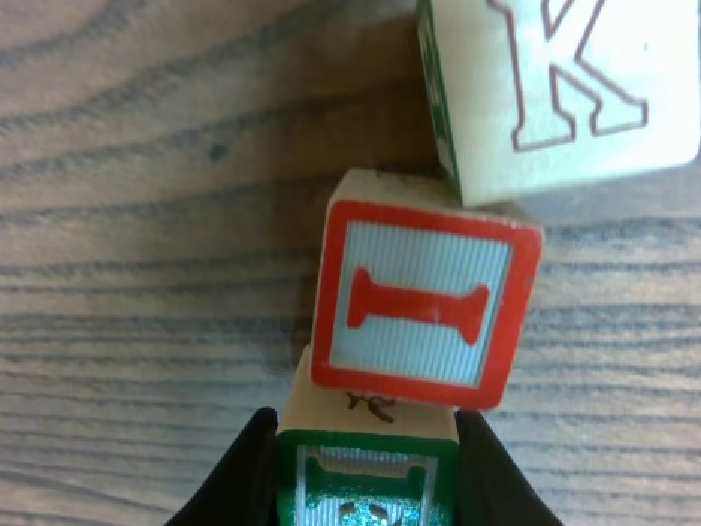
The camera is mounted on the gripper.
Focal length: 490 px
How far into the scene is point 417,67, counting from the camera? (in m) Close to 0.087m.
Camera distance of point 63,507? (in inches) Close to 5.0in.
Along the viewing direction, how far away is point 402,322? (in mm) Looks like 69mm.
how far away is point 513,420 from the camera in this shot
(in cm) It's about 10.7cm away.
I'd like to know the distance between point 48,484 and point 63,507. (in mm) Roughly 8mm.
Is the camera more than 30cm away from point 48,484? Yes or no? No.
